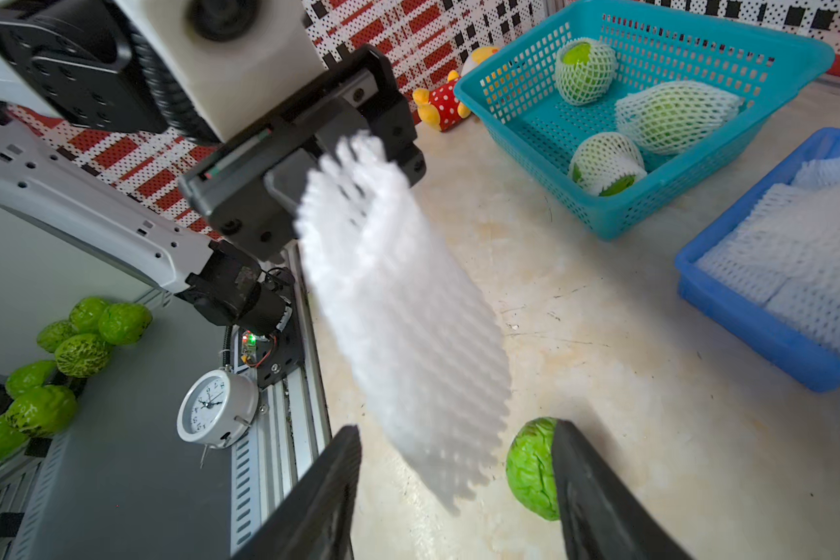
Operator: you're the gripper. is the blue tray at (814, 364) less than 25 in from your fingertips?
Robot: Yes.
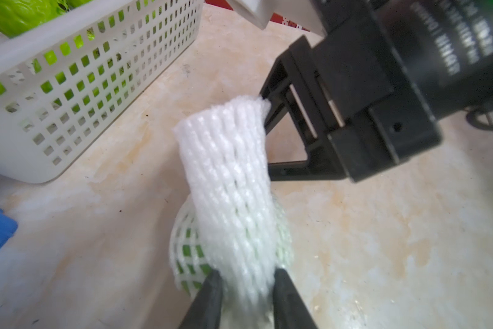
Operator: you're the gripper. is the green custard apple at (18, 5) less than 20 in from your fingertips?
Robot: Yes.
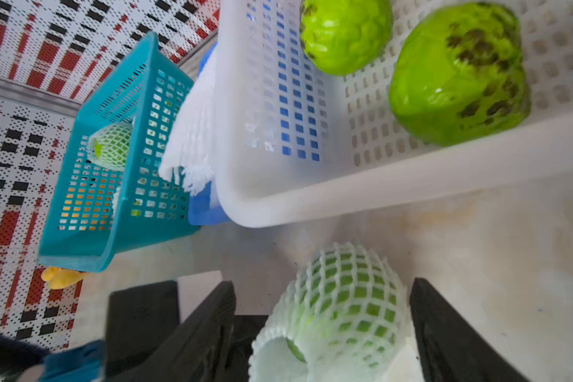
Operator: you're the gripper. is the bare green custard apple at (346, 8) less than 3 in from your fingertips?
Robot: No.
